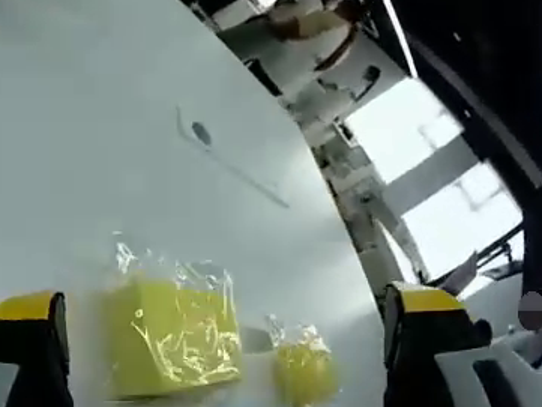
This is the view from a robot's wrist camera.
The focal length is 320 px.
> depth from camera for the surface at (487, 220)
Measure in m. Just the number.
4.16
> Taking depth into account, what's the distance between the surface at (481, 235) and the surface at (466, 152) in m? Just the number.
1.45
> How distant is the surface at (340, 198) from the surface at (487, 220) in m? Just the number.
2.57
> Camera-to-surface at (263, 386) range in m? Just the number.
0.28
